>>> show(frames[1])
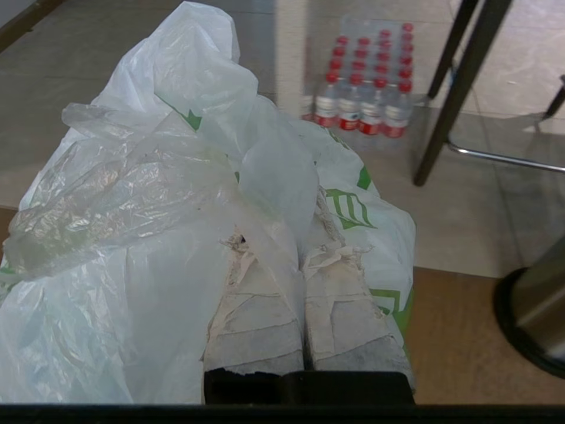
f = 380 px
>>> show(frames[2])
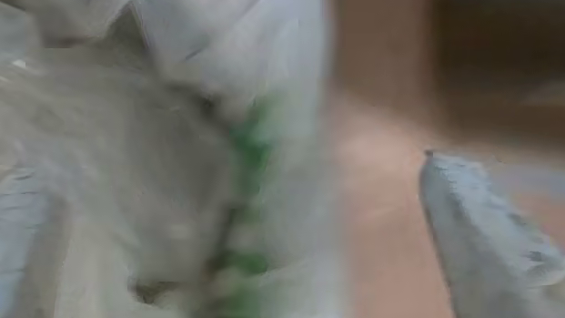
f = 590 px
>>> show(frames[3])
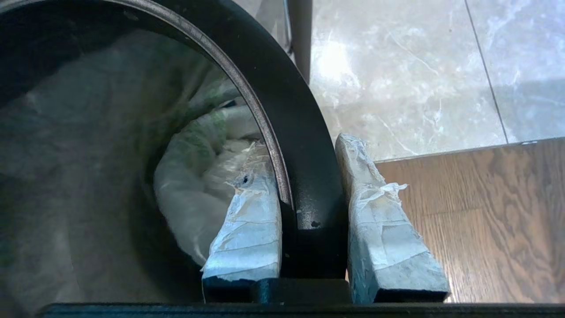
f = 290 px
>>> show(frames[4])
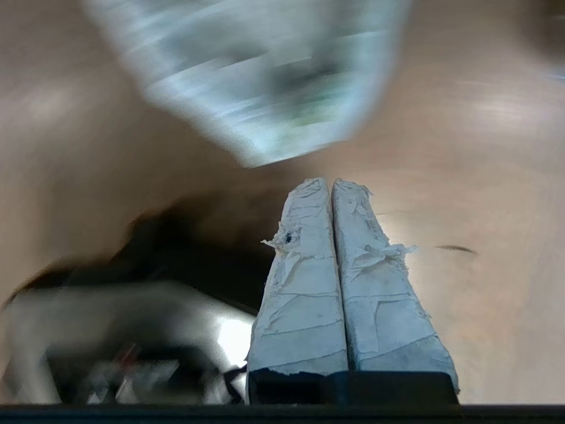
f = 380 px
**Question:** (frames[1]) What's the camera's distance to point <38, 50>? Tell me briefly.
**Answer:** Around 59.6 inches.

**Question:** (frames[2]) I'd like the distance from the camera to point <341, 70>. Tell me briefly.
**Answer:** Roughly 18.9 inches.

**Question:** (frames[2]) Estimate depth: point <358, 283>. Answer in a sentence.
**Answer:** I'd estimate 20.1 inches.

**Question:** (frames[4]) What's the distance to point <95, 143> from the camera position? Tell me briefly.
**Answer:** Maybe 26.5 inches.

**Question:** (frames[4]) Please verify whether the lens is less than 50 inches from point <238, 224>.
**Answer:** Yes

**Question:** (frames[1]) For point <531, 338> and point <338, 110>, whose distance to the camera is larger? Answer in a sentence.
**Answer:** The farther one is point <338, 110>.

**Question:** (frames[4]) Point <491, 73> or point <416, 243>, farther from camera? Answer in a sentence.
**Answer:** Point <416, 243> lies farther out.

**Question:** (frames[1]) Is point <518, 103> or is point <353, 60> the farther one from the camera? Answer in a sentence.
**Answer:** Point <518, 103> is further.

